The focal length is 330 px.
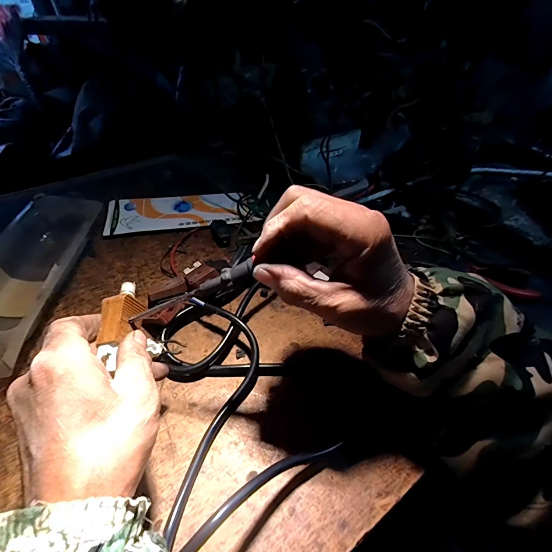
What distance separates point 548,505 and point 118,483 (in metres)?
0.31

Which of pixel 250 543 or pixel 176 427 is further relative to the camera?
pixel 176 427

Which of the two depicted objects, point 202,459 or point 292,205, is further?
point 202,459

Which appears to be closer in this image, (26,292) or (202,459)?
(202,459)

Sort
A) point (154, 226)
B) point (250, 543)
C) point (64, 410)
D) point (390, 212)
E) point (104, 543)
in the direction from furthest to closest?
point (390, 212)
point (154, 226)
point (250, 543)
point (64, 410)
point (104, 543)

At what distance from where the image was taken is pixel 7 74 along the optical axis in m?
2.08

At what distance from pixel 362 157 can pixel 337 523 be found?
0.48 m

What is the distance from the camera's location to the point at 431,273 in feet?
0.85

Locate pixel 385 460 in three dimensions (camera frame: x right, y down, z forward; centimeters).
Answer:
(8.9, 15.1, 26.9)

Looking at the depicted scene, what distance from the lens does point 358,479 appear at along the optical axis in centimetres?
25.9

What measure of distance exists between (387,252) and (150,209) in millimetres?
393

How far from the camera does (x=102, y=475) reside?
0.17 meters

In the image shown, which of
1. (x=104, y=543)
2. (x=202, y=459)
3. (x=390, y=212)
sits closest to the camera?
(x=104, y=543)

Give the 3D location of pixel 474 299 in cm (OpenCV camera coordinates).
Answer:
(13.8, 1.6, 22.9)

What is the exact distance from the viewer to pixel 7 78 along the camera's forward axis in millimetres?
2106

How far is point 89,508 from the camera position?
15.5 cm

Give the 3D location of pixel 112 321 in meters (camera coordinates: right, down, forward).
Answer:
(-0.122, 0.034, 0.246)

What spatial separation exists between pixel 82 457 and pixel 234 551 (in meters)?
0.13

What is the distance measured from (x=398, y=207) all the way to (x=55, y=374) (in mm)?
482

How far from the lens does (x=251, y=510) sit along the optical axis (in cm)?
24.0

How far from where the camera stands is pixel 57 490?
0.16 m

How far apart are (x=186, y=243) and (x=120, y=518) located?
33.0 centimetres

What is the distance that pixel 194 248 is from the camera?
0.44 m
